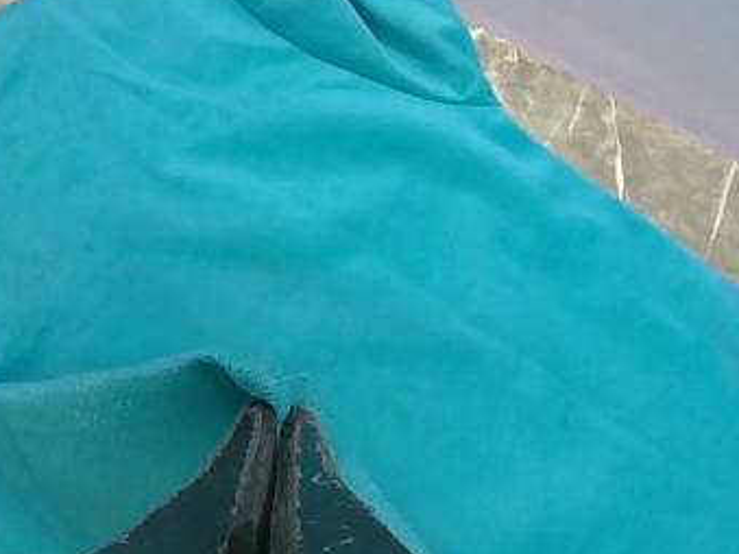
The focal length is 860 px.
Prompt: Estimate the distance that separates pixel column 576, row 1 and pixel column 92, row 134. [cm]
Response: 24.2 centimeters or so.

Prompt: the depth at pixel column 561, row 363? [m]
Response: 0.381 meters from the camera.

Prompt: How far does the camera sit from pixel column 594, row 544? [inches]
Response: Somewhere near 14.0 inches.

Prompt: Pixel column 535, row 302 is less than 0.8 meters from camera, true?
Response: yep

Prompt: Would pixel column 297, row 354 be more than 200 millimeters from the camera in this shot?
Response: yep

